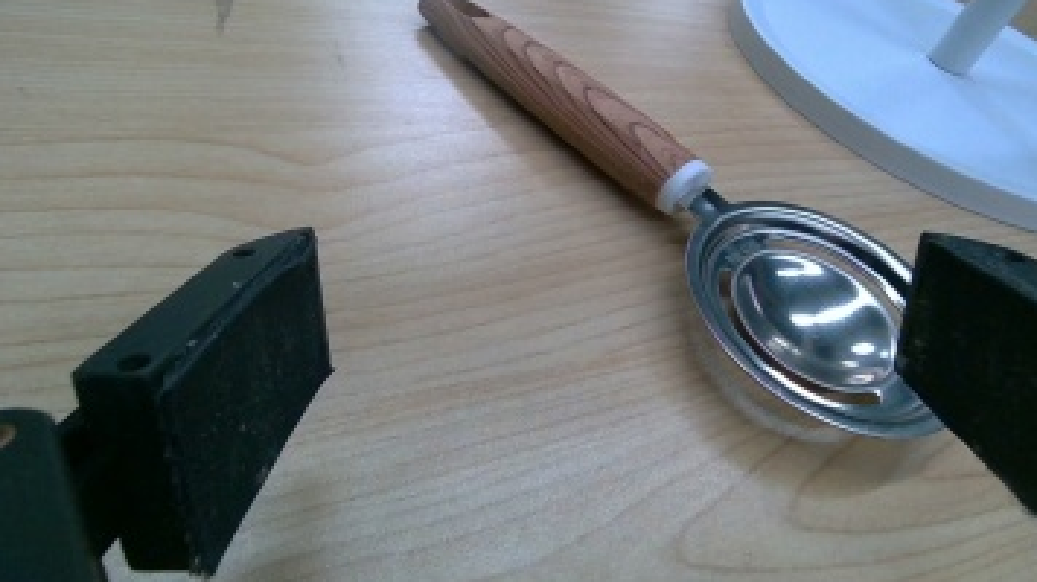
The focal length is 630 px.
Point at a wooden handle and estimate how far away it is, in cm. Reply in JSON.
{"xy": [627, 144], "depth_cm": 17.8}
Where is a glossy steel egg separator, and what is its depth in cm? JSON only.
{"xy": [799, 283], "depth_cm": 15.9}
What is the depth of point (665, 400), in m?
0.141
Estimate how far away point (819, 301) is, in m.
0.157
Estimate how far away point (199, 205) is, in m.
0.148
